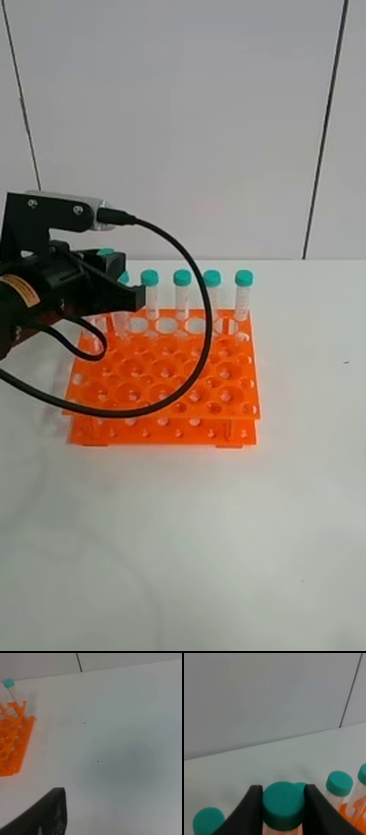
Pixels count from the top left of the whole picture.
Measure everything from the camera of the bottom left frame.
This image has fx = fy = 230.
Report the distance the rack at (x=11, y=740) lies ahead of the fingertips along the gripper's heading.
13.0 in
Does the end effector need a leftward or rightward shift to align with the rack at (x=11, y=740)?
Left
